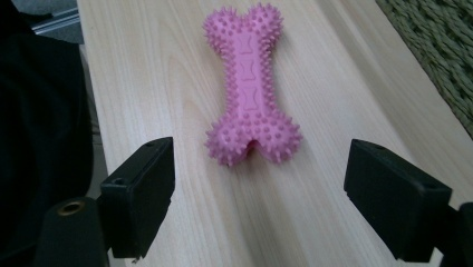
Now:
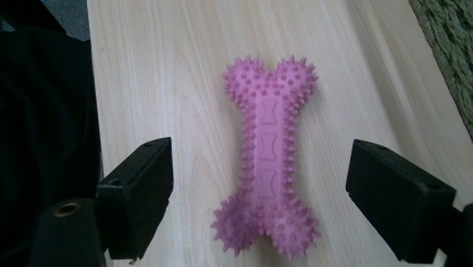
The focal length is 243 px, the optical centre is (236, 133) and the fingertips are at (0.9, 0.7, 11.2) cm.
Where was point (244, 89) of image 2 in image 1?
[222, 30]
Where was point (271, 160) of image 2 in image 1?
[251, 79]
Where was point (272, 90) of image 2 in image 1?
[246, 28]
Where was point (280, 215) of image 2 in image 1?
[265, 120]
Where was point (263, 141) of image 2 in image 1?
[242, 66]
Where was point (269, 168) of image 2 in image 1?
[250, 86]
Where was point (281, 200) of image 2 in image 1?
[264, 108]
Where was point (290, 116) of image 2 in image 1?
[263, 46]
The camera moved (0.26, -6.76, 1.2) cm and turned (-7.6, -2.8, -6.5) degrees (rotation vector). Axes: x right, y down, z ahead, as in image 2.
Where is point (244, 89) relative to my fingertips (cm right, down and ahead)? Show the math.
Match in image 1: (222, 30)
Lens distortion: small
With the camera's turn undone = (222, 30) rotated by (7.6, 2.8, 6.5) degrees = (248, -11)
Parallax in y = -11 - 89 = -100 px
Pixels from centre = -11 - 133 = -144 px
Depth = (focal length * move down - pixels from centre * move ahead) / parallax = (243 * (-6.76) - (-144) * 1.2) / (-100) = (-1642.68 - (-172.8)) / (-100) = -1469.88 / (-100) = 14.7 cm
Right of the camera = (x - centre x) * depth / focal length = (244 - 236) * 14.7 / 243 = 0.5 cm
Down from the camera = (y - centre y) * depth / focal length = (89 - 133) * 14.7 / 243 = -2.7 cm
Offset = (right, down, depth) - fingertips = (0.5, -2.7, 14.7) - (0.9, 0.7, 11.2) = (-0.4, -3.4, 3.5) cm
Is that point where the fingertips would close? no
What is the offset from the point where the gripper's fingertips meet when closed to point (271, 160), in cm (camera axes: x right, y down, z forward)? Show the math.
Match in image 1: (251, 79)
Lens distortion: small
With the camera's turn undone = (251, 79) rotated by (7.6, 2.8, 6.5) degrees = (272, 47)
Parallax in y = 47 - 160 = -113 px
Pixels from centre = 47 - 133 = -86 px
Depth = (focal length * move down - pixels from centre * move ahead) / parallax = (243 * (-6.76) - (-86) * 1.2) / (-113) = (-1642.68 - (-103.2)) / (-113) = -1539.48 / (-113) = 13.6 cm
Right of the camera = (x - centre x) * depth / focal length = (271 - 236) * 13.6 / 243 = 2.0 cm
Down from the camera = (y - centre y) * depth / focal length = (160 - 133) * 13.6 / 243 = 1.5 cm
Offset = (right, down, depth) - fingertips = (2.0, 1.5, 13.6) - (0.9, 0.7, 11.2) = (1.1, 0.8, 2.4) cm
Is that point where the fingertips would close? no
